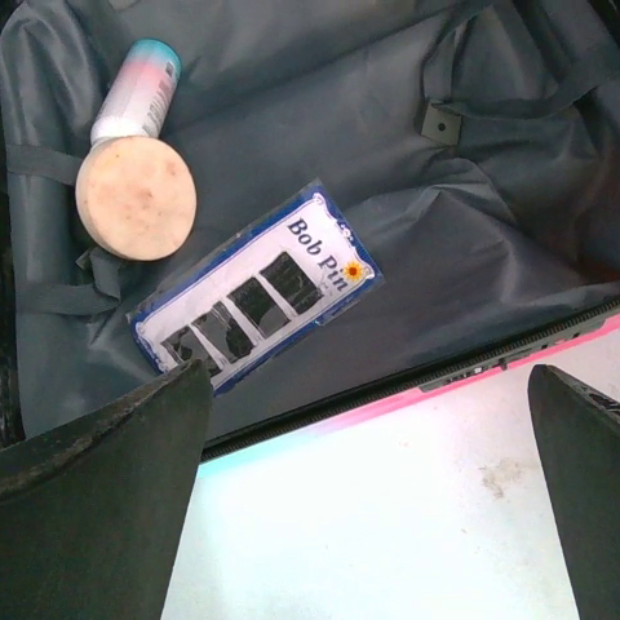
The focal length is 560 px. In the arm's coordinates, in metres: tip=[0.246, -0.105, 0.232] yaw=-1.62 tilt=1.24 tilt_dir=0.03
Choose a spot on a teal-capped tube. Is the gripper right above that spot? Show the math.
Teal-capped tube: at (134, 88)
Spot straight below the gripper: (444, 455)
Gap right in the image: about -0.223 m
Gap up in the image: about 0.277 m
Image right, in the arm's axes = (cos(yaw), sin(yaw)) = (cos(-1.62), sin(-1.62)) = (-0.049, -0.999)
Image up, in the arm's axes = (-sin(yaw), cos(yaw)) = (0.999, -0.049)
Move = gap right * image right + gap up * image up = -0.223 * (-0.049, -0.999) + 0.277 * (0.999, -0.049) = (0.288, 0.209) m
New position = tip + move = (0.246, -0.105) + (0.288, 0.209) = (0.534, 0.104) m
Distance to move = sqrt(0.288^2 + 0.209^2) = 0.356 m
Lined up (within 0.02 m)? 0.356 >= 0.02, so no
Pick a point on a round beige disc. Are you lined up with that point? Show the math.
Round beige disc: at (134, 196)
Spot straight below the gripper: (444, 455)
Gap right in the image: about -0.206 m
Gap up in the image: about 0.177 m
Image right, in the arm's axes = (cos(yaw), sin(yaw)) = (cos(-1.62), sin(-1.62)) = (-0.049, -0.999)
Image up, in the arm's axes = (-sin(yaw), cos(yaw)) = (0.999, -0.049)
Move = gap right * image right + gap up * image up = -0.206 * (-0.049, -0.999) + 0.177 * (0.999, -0.049) = (0.187, 0.197) m
New position = tip + move = (0.246, -0.105) + (0.187, 0.197) = (0.433, 0.092) m
Distance to move = sqrt(0.187^2 + 0.197^2) = 0.272 m
Lined up (within 0.02 m)? 0.272 >= 0.02, so no
